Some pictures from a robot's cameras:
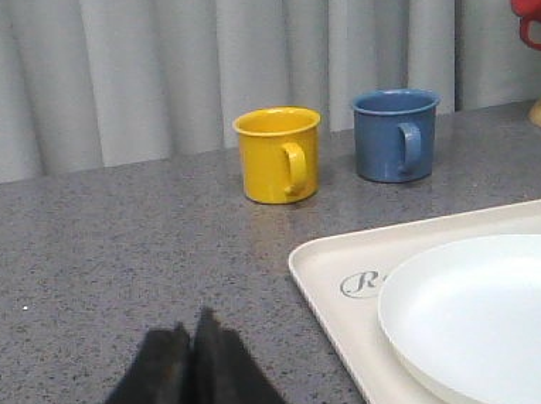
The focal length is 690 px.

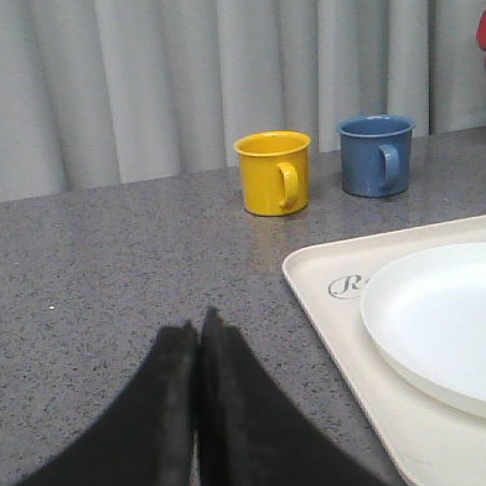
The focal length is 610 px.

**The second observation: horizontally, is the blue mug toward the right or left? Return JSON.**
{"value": "right"}

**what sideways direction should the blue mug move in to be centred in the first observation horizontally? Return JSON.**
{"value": "left"}

